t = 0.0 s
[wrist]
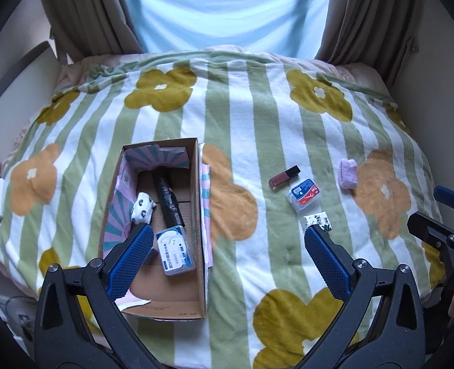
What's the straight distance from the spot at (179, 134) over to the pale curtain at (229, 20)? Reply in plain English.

I'd say 78.9cm.

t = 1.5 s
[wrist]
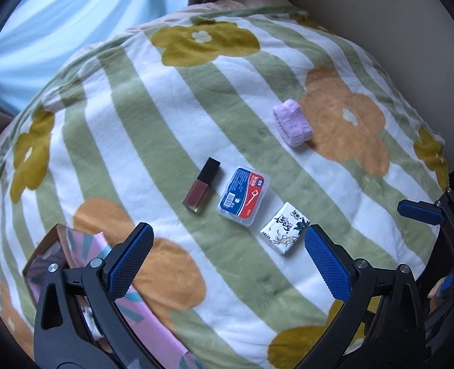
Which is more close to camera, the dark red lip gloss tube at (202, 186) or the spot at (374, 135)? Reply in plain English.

The dark red lip gloss tube at (202, 186) is nearer the lens.

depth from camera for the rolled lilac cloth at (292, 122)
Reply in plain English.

About 27.4cm.

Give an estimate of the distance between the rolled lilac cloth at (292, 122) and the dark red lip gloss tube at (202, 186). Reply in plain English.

Around 17.9cm, point to point.

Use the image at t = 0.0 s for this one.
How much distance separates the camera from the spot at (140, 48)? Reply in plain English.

Approximately 66.1cm.

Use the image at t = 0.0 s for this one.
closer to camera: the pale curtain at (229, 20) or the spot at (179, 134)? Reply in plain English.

Closer: the spot at (179, 134)

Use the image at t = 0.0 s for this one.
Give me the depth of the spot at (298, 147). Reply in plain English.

Looks like 45.6cm.

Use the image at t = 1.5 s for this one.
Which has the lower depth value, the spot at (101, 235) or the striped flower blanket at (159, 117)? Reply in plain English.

Should be the spot at (101, 235).

